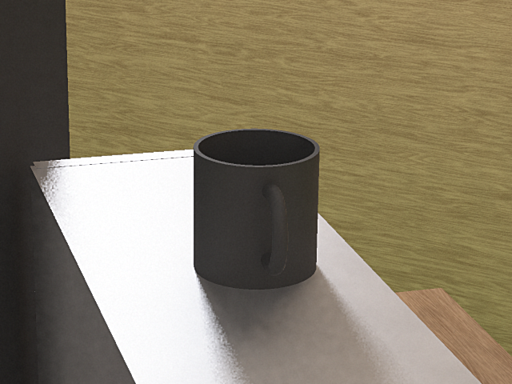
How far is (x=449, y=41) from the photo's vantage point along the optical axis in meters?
3.45

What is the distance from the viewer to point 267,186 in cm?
93.8

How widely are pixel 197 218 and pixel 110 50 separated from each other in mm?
2965

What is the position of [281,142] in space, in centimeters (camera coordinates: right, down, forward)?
(1.7, -3.3, 101.2)

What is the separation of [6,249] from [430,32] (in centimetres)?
238.3

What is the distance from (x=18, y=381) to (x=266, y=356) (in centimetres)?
42.7

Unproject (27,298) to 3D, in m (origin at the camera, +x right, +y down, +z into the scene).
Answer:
(-0.187, 0.088, 1.250)

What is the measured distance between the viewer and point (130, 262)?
1.01 metres

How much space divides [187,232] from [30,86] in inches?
9.13

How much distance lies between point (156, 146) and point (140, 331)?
302.5cm

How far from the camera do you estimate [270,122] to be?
373.7cm

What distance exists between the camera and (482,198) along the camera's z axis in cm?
352.5

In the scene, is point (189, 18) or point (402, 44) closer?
point (402, 44)

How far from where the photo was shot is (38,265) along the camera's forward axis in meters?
1.20

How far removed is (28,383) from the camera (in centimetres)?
127.0

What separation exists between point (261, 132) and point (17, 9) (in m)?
0.27

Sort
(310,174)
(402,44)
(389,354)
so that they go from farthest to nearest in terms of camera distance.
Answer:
(402,44) > (310,174) > (389,354)

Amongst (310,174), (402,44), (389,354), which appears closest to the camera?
(389,354)

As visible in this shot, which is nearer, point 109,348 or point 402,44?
point 109,348

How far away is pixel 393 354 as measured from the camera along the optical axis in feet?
2.89

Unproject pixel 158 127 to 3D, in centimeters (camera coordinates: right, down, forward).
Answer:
(-25.1, -16.5, 389.9)

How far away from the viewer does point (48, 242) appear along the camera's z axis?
1.13 m
